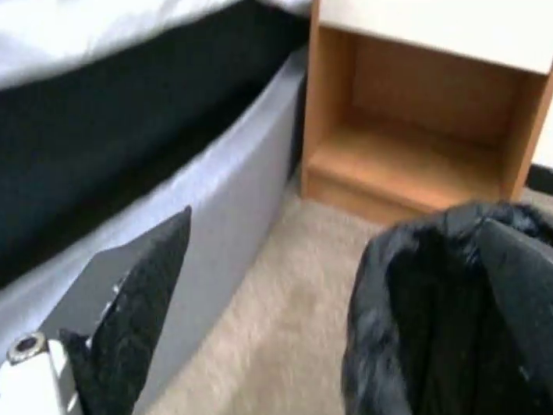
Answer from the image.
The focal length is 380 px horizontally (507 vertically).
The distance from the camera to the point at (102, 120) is 365mm.
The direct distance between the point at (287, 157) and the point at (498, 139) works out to 521mm.
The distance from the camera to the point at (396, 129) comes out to 913mm.
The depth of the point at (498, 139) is 868mm.
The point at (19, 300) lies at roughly 313mm from the camera.
